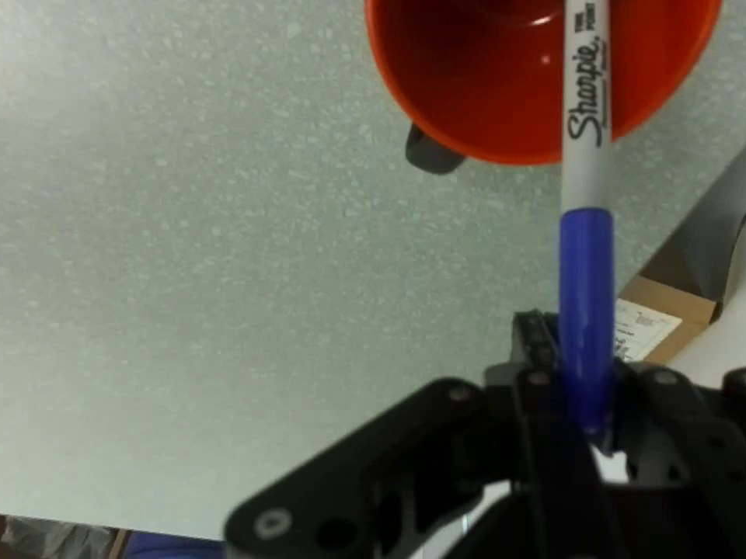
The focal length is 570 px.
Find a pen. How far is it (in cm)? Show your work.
Position in the image: (584, 222)
Edge pixels: (560, 218), (611, 218)
Size in pixels = 611 − 560 = 51 px
Actual size ≈ 1.2 cm
Distance = focal length × actual size / size in pixels = 570 × 1.2 / 51 = 13.4 cm
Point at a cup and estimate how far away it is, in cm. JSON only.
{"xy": [467, 53], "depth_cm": 19.6}
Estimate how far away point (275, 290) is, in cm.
34.7
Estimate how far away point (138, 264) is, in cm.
33.2
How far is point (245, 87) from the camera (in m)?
0.249
